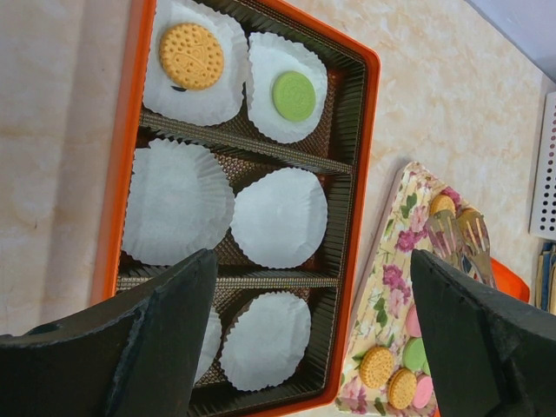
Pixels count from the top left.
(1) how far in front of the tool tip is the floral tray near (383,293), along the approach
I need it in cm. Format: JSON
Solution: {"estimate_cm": 13.0}
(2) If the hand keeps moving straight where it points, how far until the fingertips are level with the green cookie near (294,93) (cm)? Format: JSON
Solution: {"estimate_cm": 22.1}
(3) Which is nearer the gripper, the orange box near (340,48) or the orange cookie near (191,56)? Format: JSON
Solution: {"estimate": "orange cookie"}
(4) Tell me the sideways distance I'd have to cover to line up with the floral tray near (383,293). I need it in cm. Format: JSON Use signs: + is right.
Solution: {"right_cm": 8.5}
